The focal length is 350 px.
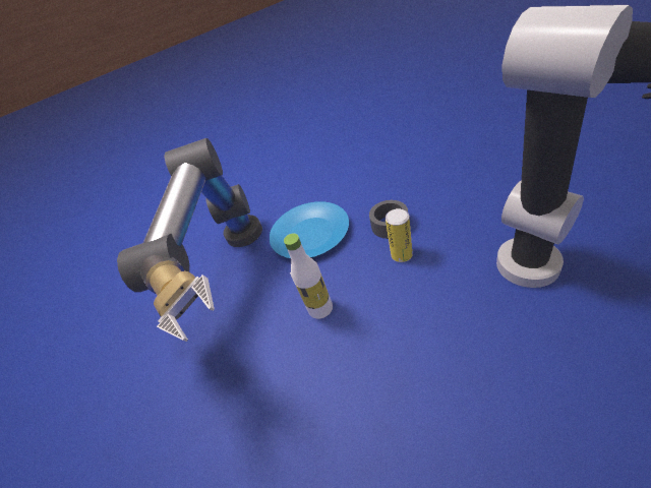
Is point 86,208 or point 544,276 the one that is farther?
point 86,208

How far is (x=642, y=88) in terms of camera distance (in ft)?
3.735

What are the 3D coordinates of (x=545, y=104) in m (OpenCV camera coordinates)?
(0.288, -0.183, 0.461)

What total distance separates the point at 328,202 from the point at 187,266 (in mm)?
488

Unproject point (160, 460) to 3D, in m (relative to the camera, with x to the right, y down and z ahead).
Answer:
(-0.313, 0.410, 0.667)

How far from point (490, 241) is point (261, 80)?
5.706 ft

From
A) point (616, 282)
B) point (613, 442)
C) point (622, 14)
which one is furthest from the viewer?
point (616, 282)

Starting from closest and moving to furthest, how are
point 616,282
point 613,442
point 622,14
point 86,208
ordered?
point 622,14
point 613,442
point 616,282
point 86,208

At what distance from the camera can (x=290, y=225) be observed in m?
1.058

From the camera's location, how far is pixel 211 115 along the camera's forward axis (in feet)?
6.151

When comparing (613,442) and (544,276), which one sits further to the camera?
(544,276)

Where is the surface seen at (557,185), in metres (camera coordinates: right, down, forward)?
(0.373, -0.094, 0.565)

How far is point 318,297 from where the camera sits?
29.82 inches

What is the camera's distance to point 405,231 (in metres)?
0.793

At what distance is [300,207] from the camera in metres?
1.083

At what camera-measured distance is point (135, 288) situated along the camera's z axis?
0.655 metres

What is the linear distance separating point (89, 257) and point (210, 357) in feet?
2.315

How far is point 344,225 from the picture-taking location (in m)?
0.984

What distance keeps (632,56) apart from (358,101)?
1.237 metres

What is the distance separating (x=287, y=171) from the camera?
1.294m

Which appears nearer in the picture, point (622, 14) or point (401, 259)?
point (622, 14)

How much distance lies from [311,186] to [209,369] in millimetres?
659

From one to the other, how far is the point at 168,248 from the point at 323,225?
0.480 metres
